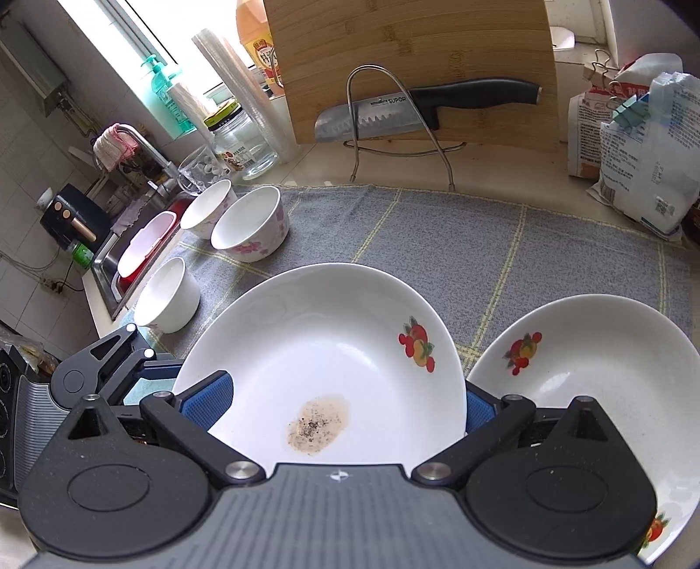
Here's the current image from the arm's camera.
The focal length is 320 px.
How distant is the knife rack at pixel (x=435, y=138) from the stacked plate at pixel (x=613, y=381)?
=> 0.276 metres
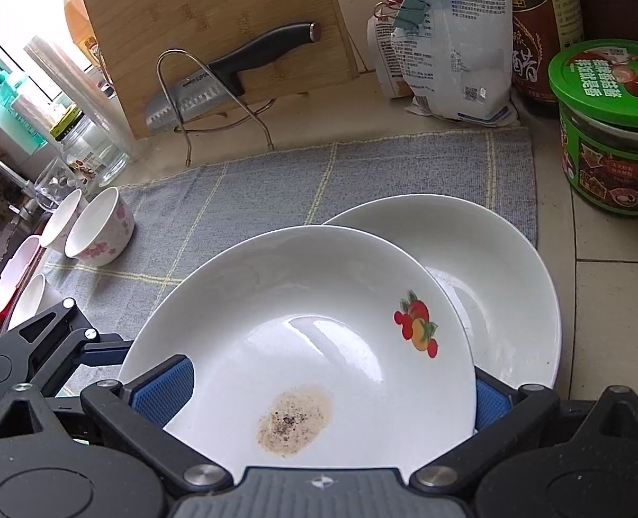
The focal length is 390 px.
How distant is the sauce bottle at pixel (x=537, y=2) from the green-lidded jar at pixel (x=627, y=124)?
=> 0.109 metres
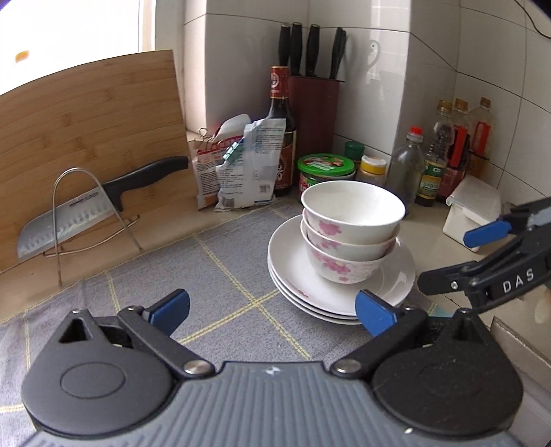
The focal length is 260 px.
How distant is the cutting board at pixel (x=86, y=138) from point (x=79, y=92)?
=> 0.069 metres
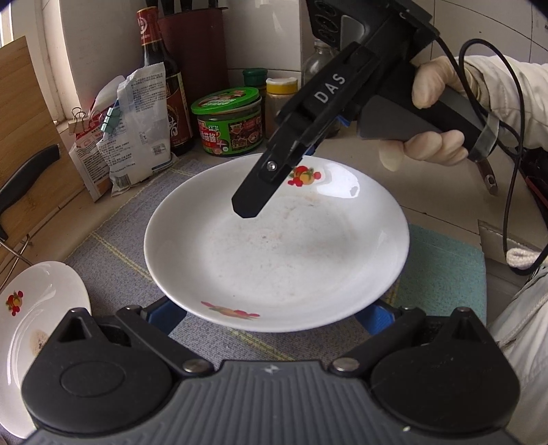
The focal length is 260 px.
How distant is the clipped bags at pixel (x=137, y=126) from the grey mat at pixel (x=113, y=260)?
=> 0.178 metres
